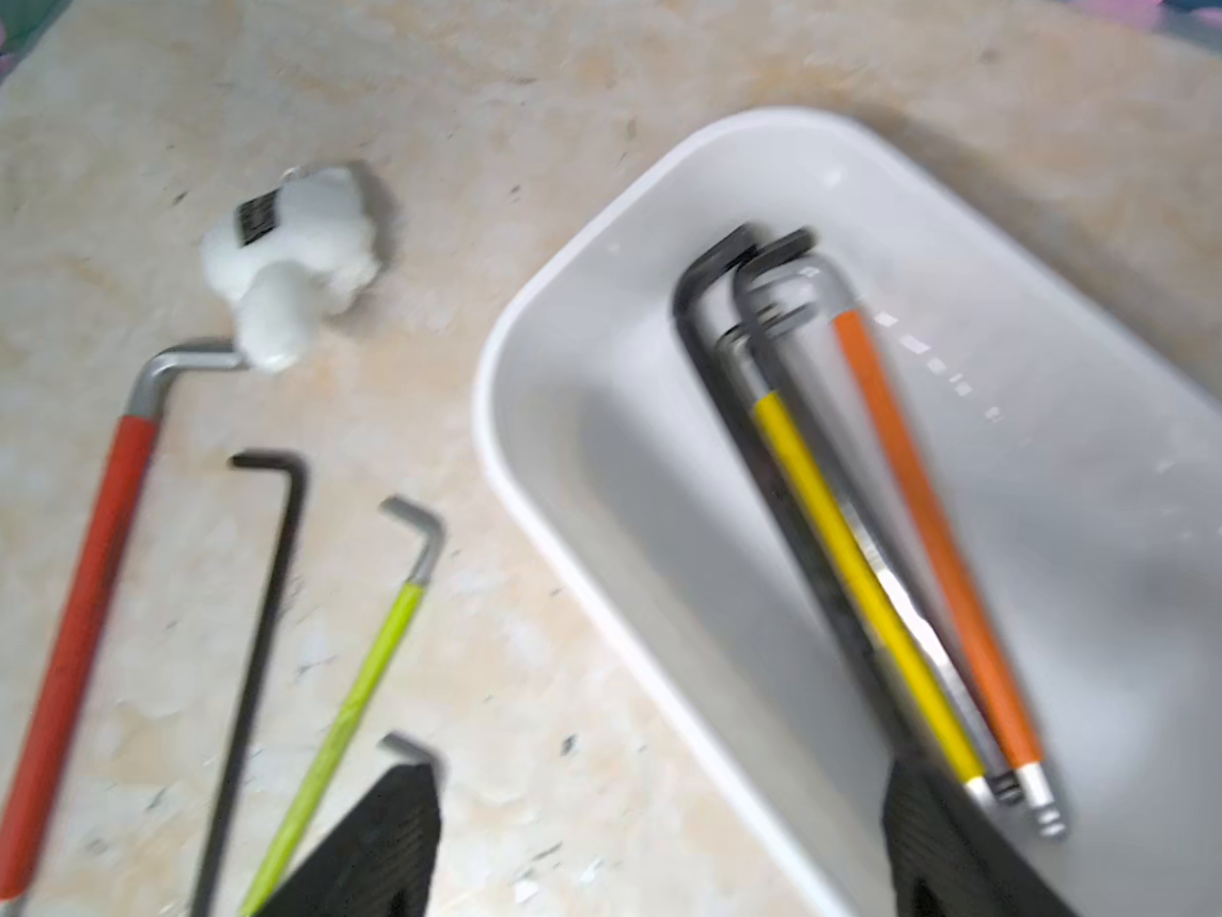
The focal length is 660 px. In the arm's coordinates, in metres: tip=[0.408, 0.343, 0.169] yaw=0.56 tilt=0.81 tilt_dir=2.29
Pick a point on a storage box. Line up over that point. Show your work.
Storage box: pixel (546, 289)
Going straight down, the gripper lands at: (683, 746)
Offset right in the picture ≈ -0.044 m
Offset up in the picture ≈ 0.130 m
Picture right, in the arm's axes = (cos(yaw), sin(yaw)) = (cos(0.56), sin(0.56)) = (0.847, 0.531)
Picture up, in the arm's axes = (-sin(yaw), cos(yaw)) = (-0.531, 0.847)
Move = offset right × picture right + offset up × picture up = -0.044 × (0.847, 0.531) + 0.130 × (-0.531, 0.847) = (-0.106, 0.087) m
Goal = tip + move = (0.408, 0.343) + (-0.106, 0.087) = (0.302, 0.430) m
Length of the move = √((-0.106)² + 0.087²) = 0.137 m
Already lined up (within 0.02 m)? 0.137 ≥ 0.02, so no
